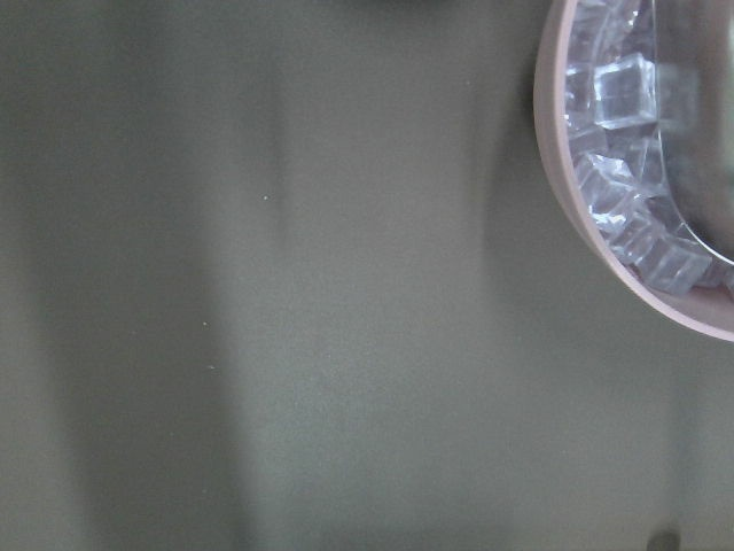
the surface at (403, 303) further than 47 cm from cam no
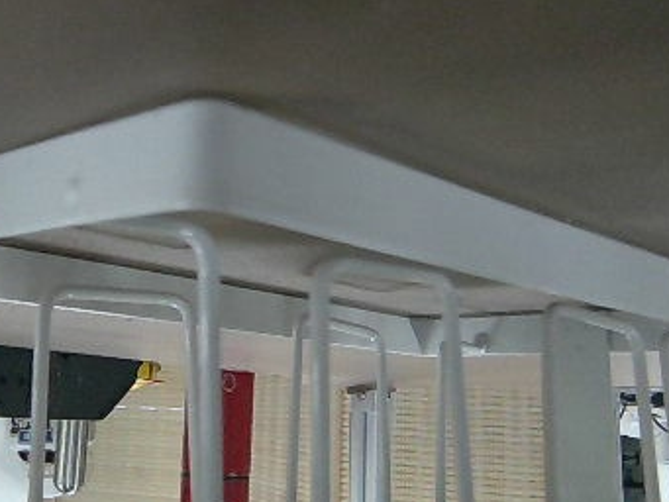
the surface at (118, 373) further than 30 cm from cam yes
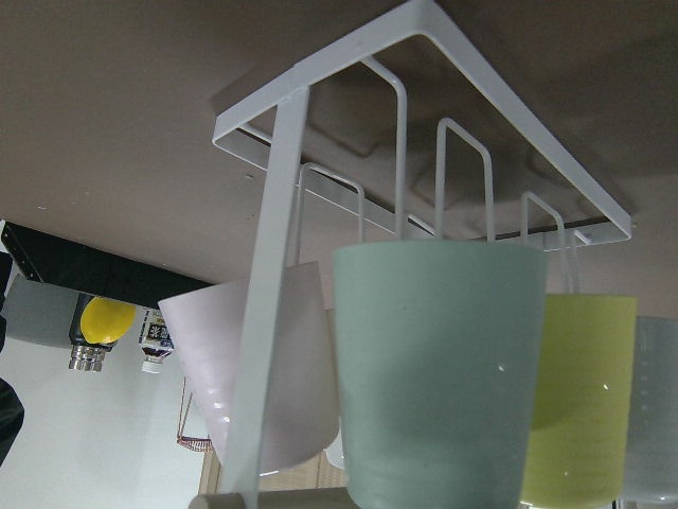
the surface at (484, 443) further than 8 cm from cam yes
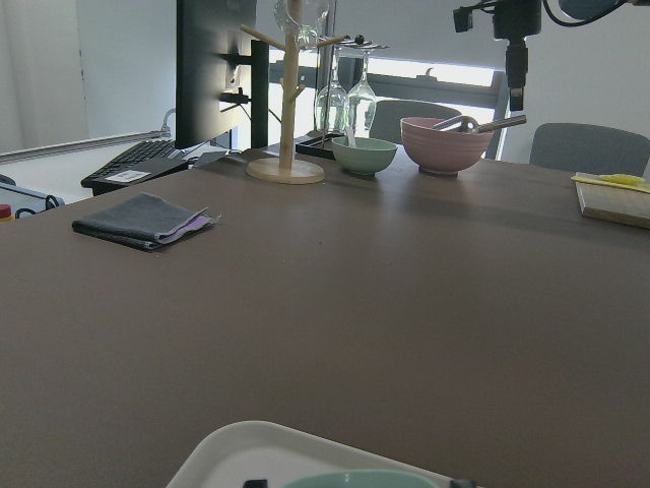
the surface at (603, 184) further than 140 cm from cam no
